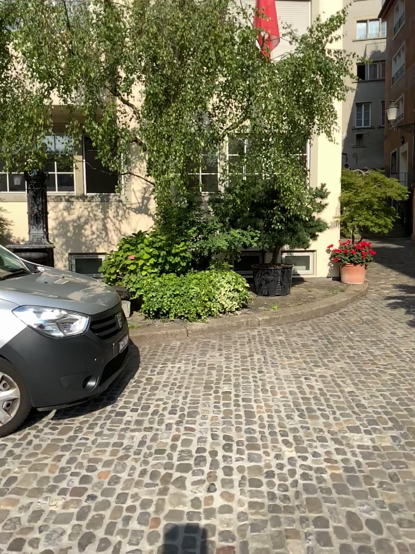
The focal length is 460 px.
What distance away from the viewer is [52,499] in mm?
2467

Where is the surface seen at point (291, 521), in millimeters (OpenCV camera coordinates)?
(416, 1226, 2291)

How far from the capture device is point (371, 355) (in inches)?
189

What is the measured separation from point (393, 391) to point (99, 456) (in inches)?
96.2

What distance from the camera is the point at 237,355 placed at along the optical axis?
196 inches

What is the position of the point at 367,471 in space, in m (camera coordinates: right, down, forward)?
(0.94, 1.16, 2.72)

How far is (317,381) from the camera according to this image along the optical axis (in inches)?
162

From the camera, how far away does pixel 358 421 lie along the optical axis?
3326mm

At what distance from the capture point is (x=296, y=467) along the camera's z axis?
9.03ft

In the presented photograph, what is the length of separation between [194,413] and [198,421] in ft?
0.51

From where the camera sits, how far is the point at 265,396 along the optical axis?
12.6 ft

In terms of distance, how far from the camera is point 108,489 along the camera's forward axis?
8.39ft

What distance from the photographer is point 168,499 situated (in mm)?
2457

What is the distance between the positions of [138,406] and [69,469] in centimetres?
98

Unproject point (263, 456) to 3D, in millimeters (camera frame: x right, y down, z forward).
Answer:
(347, 1135, 2879)
